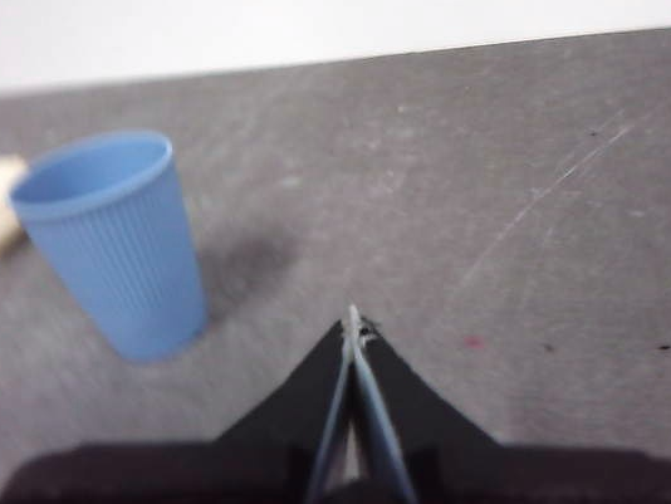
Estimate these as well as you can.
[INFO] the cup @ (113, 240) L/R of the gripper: left
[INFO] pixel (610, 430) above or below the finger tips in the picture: below
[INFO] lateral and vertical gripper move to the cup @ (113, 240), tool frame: 4.5 inches left; 1.3 inches down
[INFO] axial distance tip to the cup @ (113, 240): 5.4 inches
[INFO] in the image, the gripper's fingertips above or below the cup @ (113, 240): below
